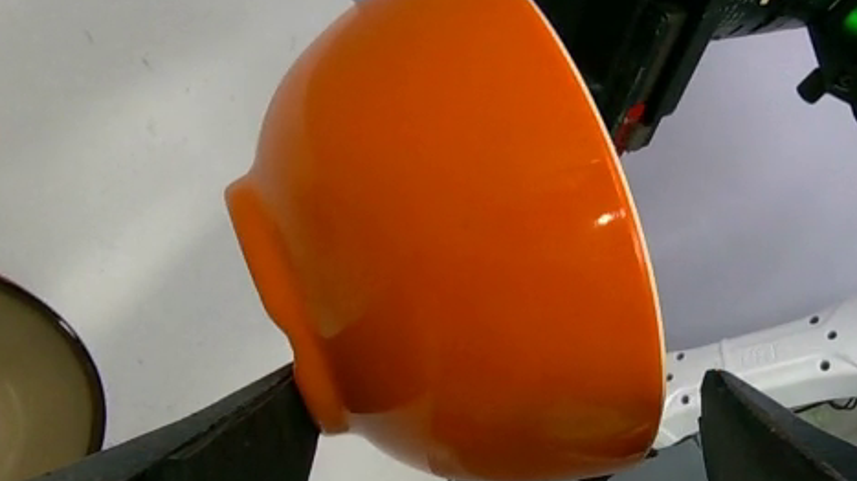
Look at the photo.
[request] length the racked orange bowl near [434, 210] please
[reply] 91 mm.
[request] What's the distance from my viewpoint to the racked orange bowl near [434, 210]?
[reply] 108 mm.
